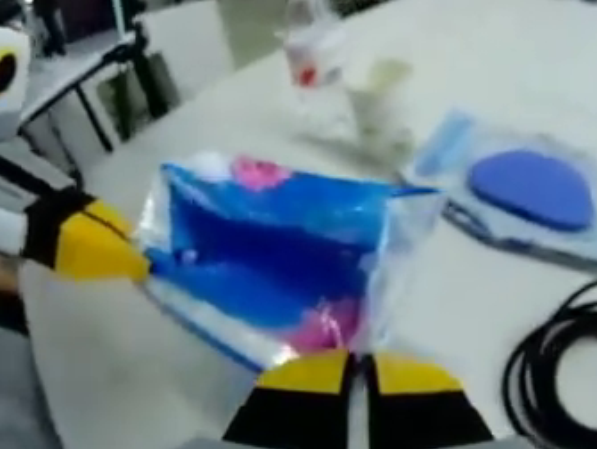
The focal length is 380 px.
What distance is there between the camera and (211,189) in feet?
0.61

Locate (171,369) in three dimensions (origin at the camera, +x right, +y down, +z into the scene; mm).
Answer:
(-93, 105, 248)

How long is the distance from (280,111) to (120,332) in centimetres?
33.7

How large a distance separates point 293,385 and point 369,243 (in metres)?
0.07

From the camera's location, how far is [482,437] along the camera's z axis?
5.9 cm

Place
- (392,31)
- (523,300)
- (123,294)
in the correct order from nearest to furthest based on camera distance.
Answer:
(523,300)
(123,294)
(392,31)

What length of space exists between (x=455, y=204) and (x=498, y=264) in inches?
2.42

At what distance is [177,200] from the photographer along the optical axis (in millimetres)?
187

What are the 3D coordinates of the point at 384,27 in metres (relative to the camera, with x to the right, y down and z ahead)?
(0.162, -0.390, 0.661)

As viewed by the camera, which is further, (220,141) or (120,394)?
(220,141)

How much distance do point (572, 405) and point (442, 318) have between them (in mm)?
101

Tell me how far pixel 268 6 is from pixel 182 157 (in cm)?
495.2

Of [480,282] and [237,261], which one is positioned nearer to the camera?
[237,261]

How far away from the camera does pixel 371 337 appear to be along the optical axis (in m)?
0.12

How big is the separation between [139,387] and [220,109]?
0.42 metres

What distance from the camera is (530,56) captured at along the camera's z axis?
17.28 inches

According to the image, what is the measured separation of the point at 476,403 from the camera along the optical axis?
0.17 m

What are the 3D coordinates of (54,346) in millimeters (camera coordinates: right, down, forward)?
(-233, 119, 289)

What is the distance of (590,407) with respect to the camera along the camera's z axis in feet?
0.47

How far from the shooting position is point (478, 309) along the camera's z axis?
21.6 centimetres

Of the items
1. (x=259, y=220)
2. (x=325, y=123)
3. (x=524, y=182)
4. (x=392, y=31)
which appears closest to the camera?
(x=259, y=220)

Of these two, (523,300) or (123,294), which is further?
(123,294)

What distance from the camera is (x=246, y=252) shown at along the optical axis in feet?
0.55
